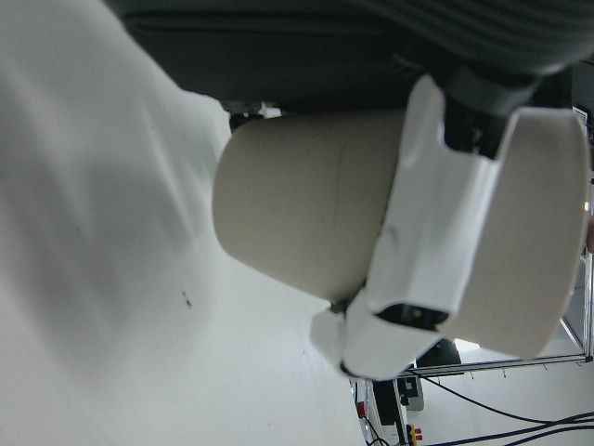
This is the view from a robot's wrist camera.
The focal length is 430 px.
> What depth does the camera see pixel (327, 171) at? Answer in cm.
Approx. 10.7 cm
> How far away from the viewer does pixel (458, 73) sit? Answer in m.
Approx. 0.071 m
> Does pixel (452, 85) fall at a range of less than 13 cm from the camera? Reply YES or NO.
YES
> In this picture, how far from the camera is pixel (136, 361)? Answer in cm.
Approx. 17.5 cm
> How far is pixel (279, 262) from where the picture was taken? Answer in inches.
Approx. 4.7 in
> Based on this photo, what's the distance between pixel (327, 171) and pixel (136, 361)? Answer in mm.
Approx. 122 mm
